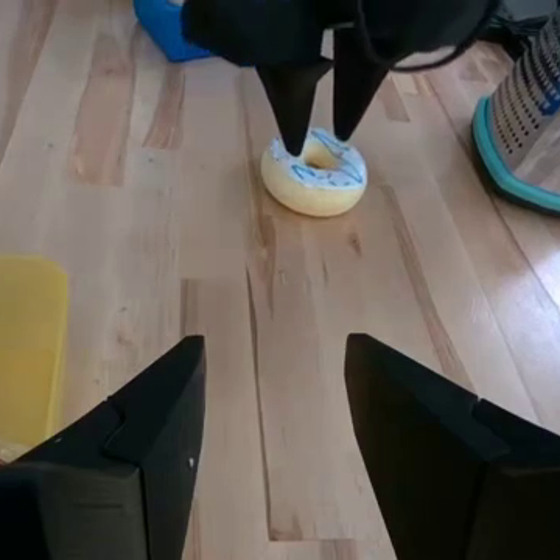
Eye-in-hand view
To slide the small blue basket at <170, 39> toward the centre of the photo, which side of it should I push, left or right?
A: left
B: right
A: left
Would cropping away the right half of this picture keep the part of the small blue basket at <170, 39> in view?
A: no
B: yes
B: yes
